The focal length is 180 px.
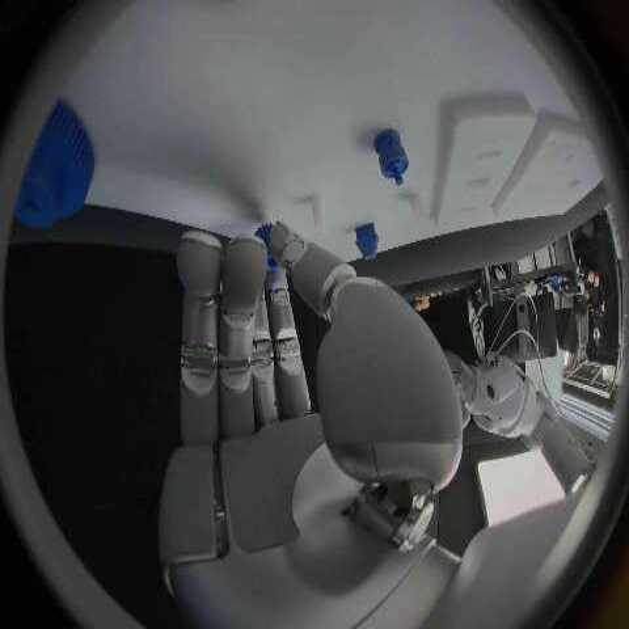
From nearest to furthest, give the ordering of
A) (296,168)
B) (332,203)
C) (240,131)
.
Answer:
(240,131)
(296,168)
(332,203)

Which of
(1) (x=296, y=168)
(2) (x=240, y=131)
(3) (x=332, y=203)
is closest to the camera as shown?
(2) (x=240, y=131)

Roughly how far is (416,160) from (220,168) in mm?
108

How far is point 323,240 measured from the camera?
0.564 ft

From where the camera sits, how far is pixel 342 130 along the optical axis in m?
0.062

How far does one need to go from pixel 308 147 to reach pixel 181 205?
81 mm

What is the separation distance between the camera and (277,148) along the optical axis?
0.068 meters

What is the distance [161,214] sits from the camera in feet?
0.276

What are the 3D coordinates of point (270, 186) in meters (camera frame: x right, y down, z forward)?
(-0.022, -0.060, 0.092)

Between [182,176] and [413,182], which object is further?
[413,182]

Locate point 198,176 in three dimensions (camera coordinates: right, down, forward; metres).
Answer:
(-0.057, -0.058, 0.070)

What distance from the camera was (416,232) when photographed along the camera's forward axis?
0.166 meters

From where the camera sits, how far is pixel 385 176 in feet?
0.233

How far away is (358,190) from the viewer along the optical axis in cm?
10.4

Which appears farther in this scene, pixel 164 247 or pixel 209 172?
pixel 164 247

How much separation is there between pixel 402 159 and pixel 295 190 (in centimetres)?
6.4

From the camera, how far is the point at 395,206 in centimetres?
12.1

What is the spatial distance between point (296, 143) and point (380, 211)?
0.090m

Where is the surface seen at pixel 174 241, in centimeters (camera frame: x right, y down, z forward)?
(-12.5, -5.4, 13.1)

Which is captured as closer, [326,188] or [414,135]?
[414,135]

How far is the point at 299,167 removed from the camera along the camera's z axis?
0.081m

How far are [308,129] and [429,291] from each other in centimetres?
134.9
